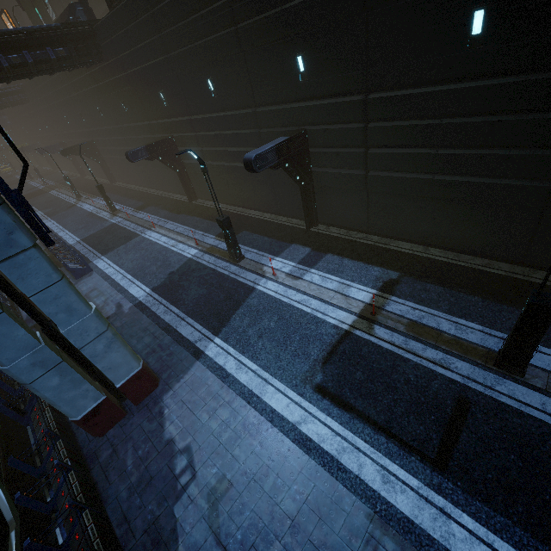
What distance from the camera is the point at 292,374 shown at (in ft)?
28.1

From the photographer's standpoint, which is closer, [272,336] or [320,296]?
[272,336]

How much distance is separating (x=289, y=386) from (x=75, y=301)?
20.1 feet

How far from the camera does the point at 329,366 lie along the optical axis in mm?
8516

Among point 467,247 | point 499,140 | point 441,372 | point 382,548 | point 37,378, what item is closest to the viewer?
point 382,548

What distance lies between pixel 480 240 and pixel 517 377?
18.0 ft

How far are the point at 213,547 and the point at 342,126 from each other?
1376 cm

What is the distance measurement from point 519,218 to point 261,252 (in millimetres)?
10390

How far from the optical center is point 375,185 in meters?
11.9

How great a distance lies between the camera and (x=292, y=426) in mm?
7363

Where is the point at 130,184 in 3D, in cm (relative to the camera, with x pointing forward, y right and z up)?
(3164, -1666, 1043)

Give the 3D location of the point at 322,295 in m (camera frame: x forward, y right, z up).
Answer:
(10.95, 1.87, -0.80)

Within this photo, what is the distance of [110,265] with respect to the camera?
16.9 metres

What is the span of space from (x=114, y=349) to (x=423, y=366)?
28.7 ft

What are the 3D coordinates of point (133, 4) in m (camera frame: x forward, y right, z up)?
(15.09, -7.76, 14.83)

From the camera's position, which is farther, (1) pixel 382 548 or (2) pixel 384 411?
(2) pixel 384 411

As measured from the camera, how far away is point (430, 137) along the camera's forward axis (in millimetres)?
9508

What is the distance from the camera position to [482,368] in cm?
754

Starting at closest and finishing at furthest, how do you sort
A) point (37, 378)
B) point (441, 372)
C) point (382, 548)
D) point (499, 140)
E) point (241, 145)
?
point (382, 548)
point (37, 378)
point (441, 372)
point (499, 140)
point (241, 145)

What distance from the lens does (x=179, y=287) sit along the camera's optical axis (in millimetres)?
13484

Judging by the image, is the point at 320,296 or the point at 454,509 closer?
the point at 454,509

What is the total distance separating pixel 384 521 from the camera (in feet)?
18.3

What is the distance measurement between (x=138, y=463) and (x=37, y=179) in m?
60.5
